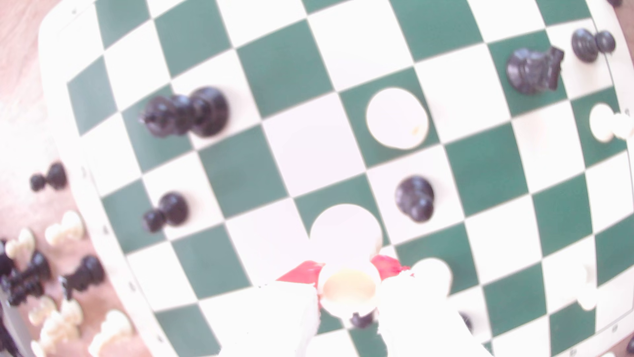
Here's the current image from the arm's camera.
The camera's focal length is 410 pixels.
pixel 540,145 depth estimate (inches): 6.9
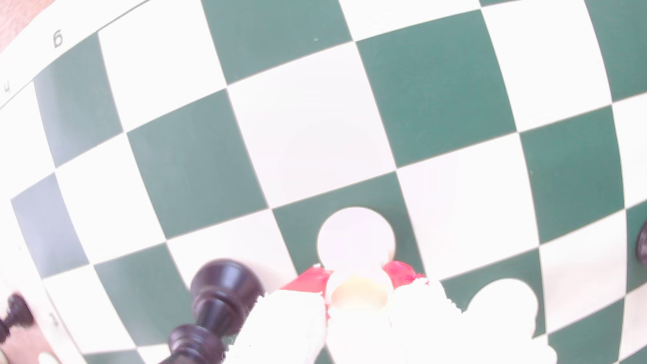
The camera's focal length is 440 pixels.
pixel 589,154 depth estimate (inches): 4.5
